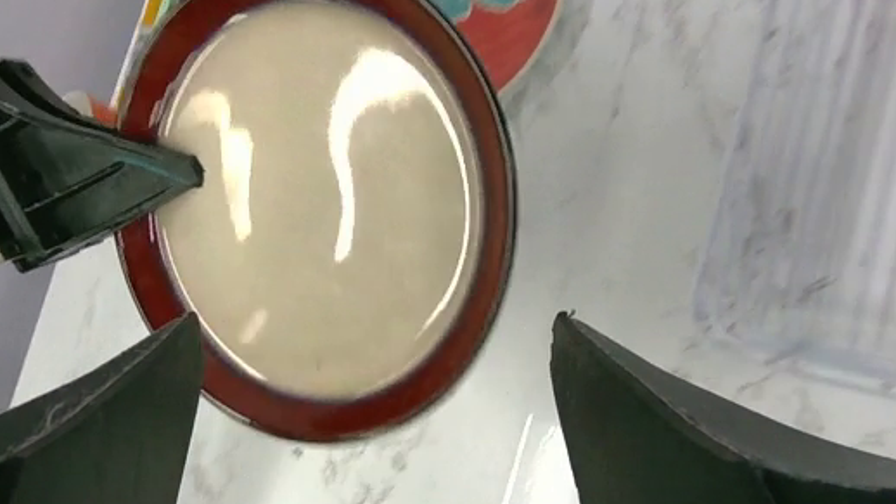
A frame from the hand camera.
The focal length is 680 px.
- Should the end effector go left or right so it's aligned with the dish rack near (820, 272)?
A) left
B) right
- B) right
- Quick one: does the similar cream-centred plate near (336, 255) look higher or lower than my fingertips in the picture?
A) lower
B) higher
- B) higher
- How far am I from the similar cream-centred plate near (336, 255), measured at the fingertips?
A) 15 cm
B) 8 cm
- A) 15 cm
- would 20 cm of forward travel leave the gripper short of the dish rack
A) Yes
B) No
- B) No
